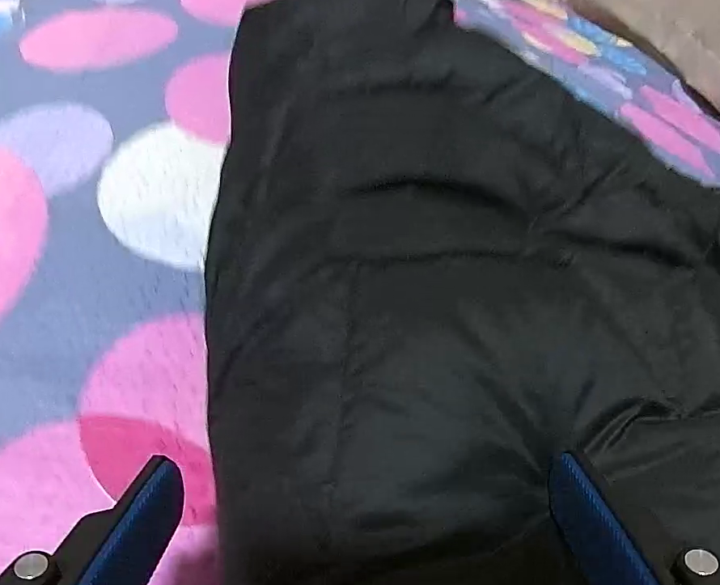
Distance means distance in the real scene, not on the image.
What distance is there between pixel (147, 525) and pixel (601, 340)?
121 mm or so.
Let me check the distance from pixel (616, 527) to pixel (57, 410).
Best guess: 172 mm.
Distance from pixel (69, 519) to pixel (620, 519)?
It comes to 154 mm.
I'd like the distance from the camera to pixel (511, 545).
Looks like 93 mm.
